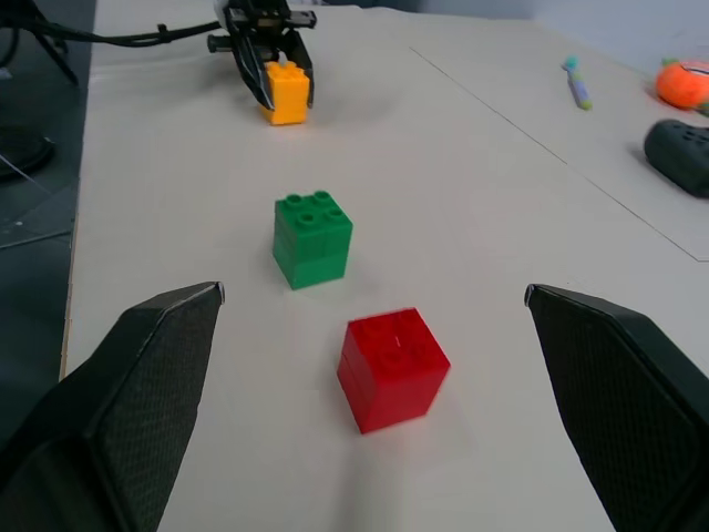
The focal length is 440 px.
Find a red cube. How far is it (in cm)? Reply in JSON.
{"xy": [393, 369], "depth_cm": 16.3}
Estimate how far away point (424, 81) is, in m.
0.516
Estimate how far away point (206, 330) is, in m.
0.090
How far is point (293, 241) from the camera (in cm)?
21.7
